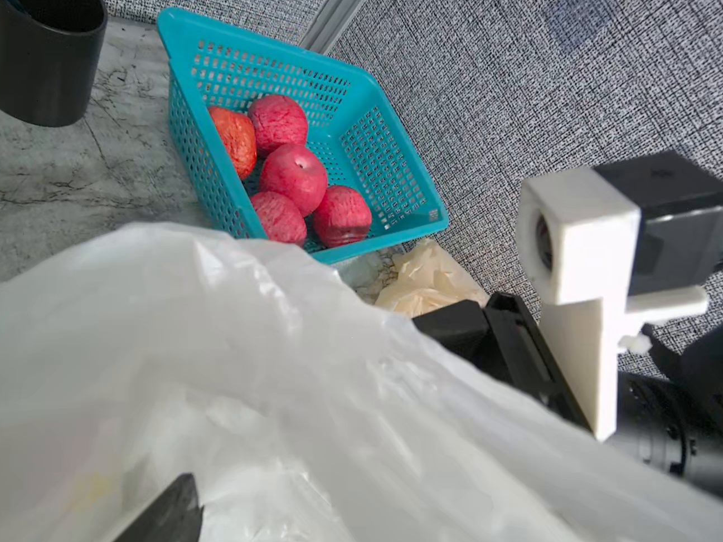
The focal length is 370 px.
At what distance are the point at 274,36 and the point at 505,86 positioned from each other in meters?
0.38

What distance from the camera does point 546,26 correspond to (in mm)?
527

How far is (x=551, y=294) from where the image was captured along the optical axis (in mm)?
109

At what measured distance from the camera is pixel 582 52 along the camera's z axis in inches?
20.24

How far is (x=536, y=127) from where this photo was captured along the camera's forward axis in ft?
1.84

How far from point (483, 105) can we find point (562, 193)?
0.55 m

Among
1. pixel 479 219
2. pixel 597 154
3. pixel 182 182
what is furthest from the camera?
pixel 479 219

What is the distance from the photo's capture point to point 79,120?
0.34m

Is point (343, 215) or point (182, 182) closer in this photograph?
point (182, 182)

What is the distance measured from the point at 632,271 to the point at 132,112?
44.4 cm

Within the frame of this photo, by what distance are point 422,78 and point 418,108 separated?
4.4cm

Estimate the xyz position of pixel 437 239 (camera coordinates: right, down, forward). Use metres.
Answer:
(0.135, -0.052, 0.683)

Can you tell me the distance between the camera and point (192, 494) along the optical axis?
0.273 ft

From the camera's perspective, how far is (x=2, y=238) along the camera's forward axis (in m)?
0.26

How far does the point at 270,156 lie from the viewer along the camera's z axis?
41.4cm

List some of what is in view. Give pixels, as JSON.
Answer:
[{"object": "bag", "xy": [259, 401]}]

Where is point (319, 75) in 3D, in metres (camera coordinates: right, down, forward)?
(-0.057, -0.246, 0.505)
